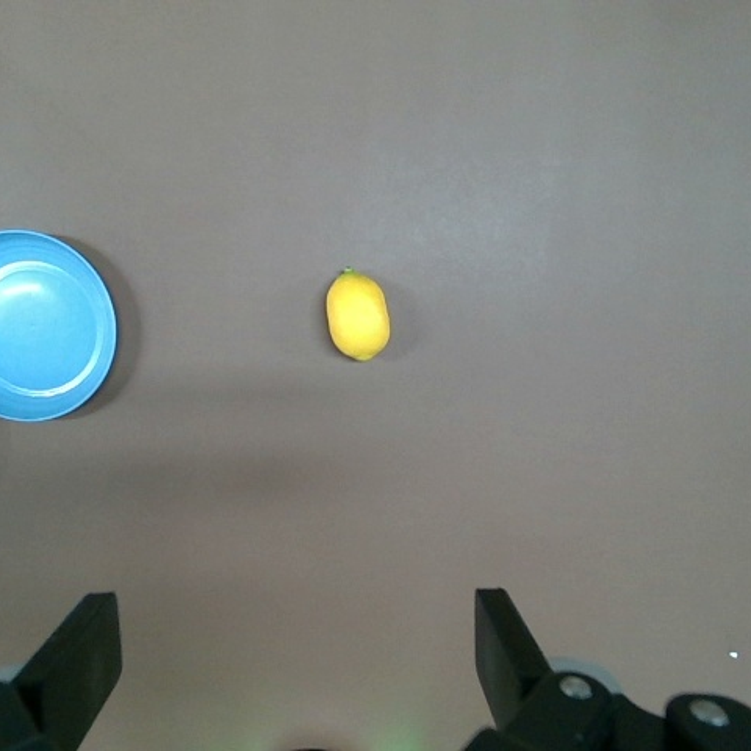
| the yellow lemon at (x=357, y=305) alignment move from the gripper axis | right 1.3 in, up 3.1 in |
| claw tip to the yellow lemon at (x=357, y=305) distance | 16.8 in |
